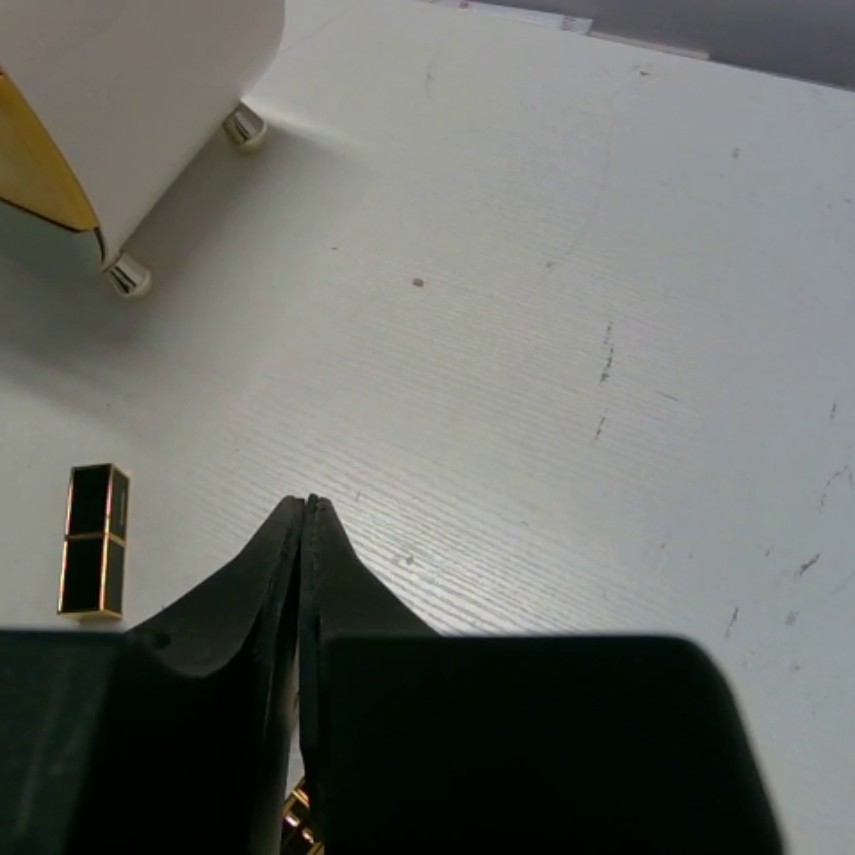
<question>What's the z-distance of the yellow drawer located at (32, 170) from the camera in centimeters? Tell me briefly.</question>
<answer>Roughly 29.2cm.</answer>
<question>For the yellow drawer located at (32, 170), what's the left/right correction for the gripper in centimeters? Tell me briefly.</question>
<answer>It's 12.3cm left.</answer>
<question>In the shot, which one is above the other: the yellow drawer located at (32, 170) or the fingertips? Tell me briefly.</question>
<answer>The yellow drawer located at (32, 170) appears above the fingertips in the shot.</answer>
